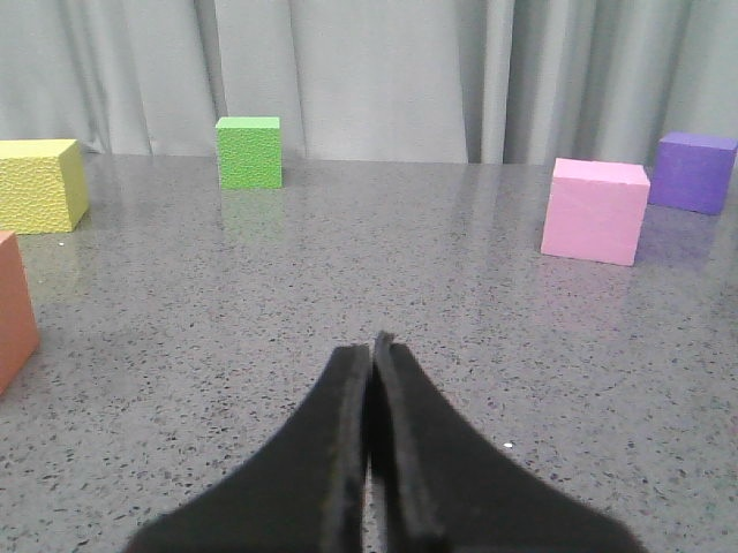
Query: depth from camera for the surface at (701, 514)
[inches] Reply in plain English.
Result: Looks like 8.4 inches.
Query: camera to the surface at (661, 227) distance pls
[inches] Reply in plain English.
Result: I'd estimate 19.6 inches.
Query: How far back from the lens is the surface at (292, 32)? [inches] Reply in plain English.
Result: Somewhere near 24.7 inches.
Query: Is the surface at (333, 372) more in the foreground than the surface at (452, 398)? Return a boolean.
Result: True
Query: The surface at (333, 372) from the surface at (661, 227), distance? [inches] Reply in plain English.
Result: Around 18.7 inches, point to point.
Query: Can you tell how far the surface at (59, 89) is from the camera? [inches] Reply in plain English.
Result: 25.8 inches.
Query: Now find how far the surface at (701, 514) is from the surface at (141, 27). [inches] Reply in plain English.
Result: approx 25.6 inches
